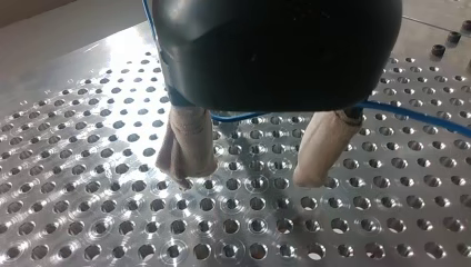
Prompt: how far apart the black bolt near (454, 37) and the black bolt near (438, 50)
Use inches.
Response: around 1.2 inches

